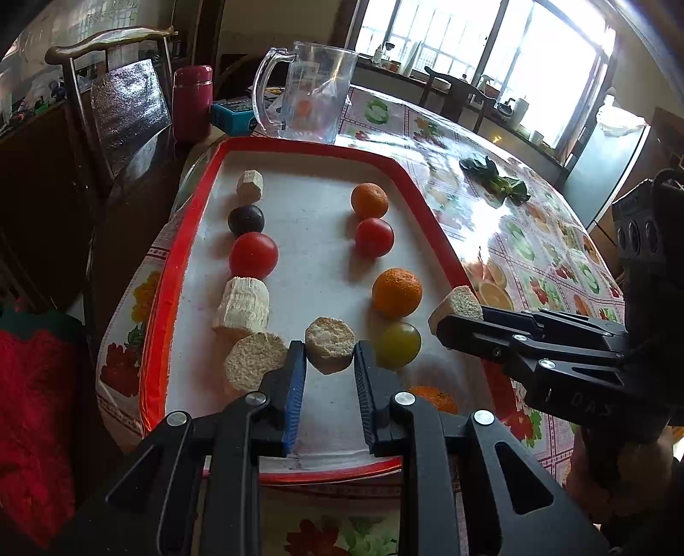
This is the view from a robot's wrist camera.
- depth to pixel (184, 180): 240 millimeters
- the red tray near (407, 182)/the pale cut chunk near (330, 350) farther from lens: The red tray
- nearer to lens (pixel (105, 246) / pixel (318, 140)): Pixel (105, 246)
